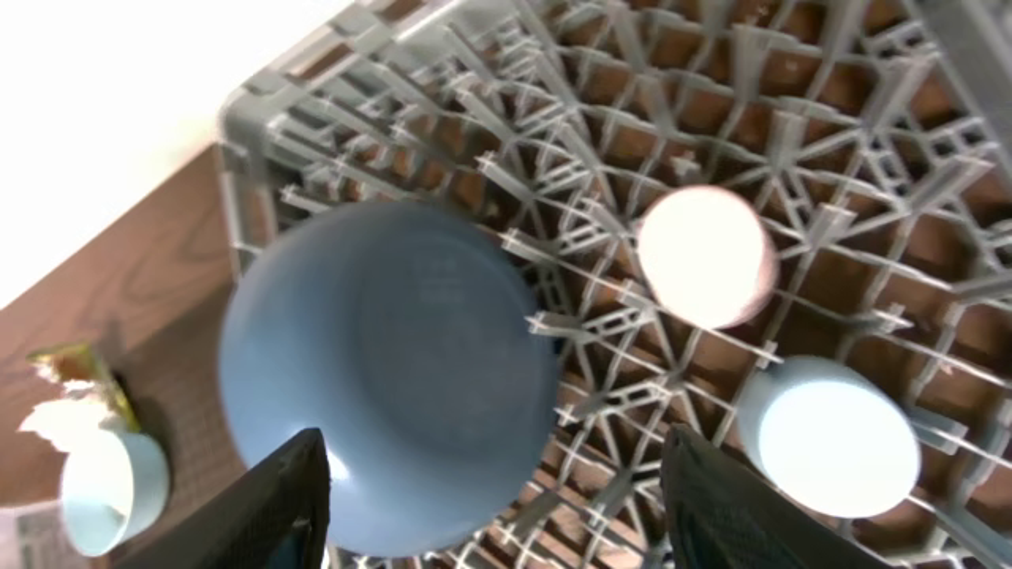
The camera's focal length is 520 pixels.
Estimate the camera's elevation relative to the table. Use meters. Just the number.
0.361
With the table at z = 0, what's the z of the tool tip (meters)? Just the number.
0.271
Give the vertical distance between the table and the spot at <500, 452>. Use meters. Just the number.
0.115
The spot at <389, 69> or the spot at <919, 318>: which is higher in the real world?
spot at <389, 69>
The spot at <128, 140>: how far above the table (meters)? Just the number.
0.065
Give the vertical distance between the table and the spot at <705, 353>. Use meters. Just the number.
0.000
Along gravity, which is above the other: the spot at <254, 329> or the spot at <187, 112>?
spot at <254, 329>
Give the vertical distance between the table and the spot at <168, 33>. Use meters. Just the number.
0.113
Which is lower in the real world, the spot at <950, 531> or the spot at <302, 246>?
spot at <950, 531>
